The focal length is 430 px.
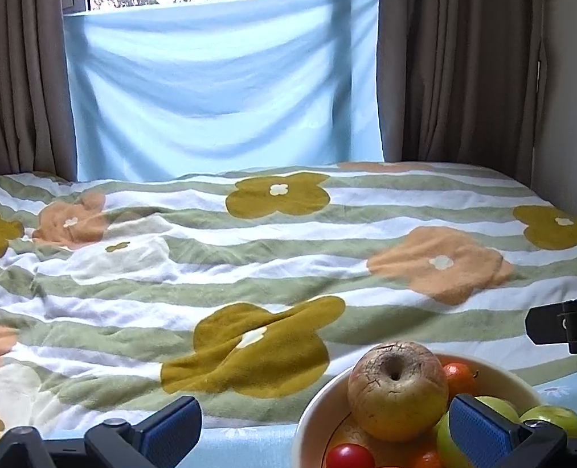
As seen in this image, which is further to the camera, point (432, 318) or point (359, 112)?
point (359, 112)

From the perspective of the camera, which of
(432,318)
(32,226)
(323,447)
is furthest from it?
(32,226)

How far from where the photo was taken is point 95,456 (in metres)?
0.08

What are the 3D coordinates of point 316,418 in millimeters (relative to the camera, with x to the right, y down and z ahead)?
(19, 129, 277)

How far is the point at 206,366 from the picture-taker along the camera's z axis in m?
0.61

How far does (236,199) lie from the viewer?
107.9 centimetres

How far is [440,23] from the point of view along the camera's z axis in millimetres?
1198

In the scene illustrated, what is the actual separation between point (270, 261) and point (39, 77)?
3.552ft

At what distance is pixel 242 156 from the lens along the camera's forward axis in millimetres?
1519

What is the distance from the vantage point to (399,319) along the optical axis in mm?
651

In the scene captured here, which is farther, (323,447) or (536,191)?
(536,191)

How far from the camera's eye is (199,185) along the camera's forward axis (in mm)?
1163

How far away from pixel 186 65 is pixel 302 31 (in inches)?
16.12

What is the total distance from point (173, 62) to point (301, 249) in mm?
917

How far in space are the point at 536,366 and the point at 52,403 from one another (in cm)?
75.0

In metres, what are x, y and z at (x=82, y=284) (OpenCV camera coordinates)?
(-0.439, 0.092, 0.826)

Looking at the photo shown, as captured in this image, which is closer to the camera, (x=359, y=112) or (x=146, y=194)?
(x=146, y=194)

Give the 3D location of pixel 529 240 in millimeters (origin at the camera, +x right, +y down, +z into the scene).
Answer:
(554, -1, 873)

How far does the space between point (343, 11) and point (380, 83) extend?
11.72 inches

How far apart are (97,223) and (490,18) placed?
135.0 centimetres

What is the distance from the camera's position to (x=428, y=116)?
53.79 inches

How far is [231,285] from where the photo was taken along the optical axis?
80.0 centimetres

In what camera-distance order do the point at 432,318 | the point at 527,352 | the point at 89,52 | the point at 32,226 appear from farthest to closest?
the point at 89,52
the point at 32,226
the point at 432,318
the point at 527,352
